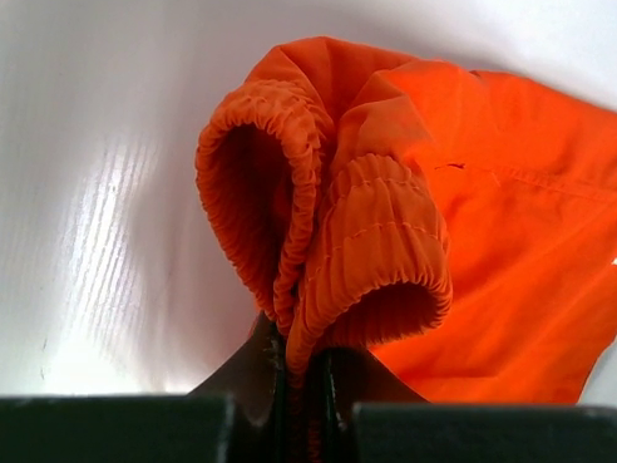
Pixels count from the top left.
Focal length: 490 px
range to the surface at (x=532, y=45):
29.3 cm
camera depth of the surface at (x=406, y=177):
10.5 cm
range to the surface at (x=62, y=147):
22.3 cm
the surface at (x=149, y=272) vs the surface at (x=334, y=259) nearer camera:
The surface at (x=334, y=259)
depth to the surface at (x=188, y=261):
27.3 cm
estimated 3D distance, the surface at (x=149, y=272) to the surface at (x=188, y=261):
2.2 cm
the surface at (x=371, y=277) camera range:
8.9 cm
straight-line distance the surface at (x=532, y=45) to the surface at (x=406, y=177):
24.0 cm
